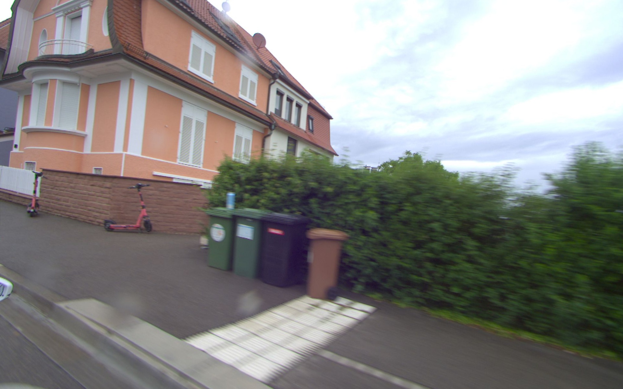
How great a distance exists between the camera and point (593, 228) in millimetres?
3809

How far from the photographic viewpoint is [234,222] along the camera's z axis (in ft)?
17.4

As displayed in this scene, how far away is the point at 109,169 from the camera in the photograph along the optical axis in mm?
12079

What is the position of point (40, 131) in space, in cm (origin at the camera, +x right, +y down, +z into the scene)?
(-1091, -275, 1281)

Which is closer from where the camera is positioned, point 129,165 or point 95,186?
point 95,186

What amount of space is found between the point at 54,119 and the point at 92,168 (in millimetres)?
2485

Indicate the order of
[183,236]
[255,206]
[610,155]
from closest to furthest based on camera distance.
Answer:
[610,155]
[255,206]
[183,236]

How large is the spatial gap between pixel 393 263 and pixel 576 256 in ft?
7.11

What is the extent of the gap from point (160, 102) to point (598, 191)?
1377cm

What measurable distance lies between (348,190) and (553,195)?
285cm

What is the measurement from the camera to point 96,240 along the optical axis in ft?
22.5

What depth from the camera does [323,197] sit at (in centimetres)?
535

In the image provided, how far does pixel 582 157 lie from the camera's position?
4138 millimetres

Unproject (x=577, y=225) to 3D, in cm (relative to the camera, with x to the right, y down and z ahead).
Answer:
(323, 26, 392)

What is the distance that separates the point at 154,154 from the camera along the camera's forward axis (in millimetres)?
12836

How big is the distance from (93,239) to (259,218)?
171 inches

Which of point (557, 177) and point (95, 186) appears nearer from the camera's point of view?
point (557, 177)

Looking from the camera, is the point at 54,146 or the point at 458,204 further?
the point at 54,146

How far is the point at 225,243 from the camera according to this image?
5.28 metres

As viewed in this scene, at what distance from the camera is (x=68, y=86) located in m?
13.0

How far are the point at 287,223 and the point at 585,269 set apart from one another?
3.77m

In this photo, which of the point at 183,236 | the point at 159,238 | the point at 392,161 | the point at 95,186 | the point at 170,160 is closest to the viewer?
the point at 159,238

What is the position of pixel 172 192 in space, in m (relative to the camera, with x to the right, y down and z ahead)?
(-3.97, -0.30, 9.08)
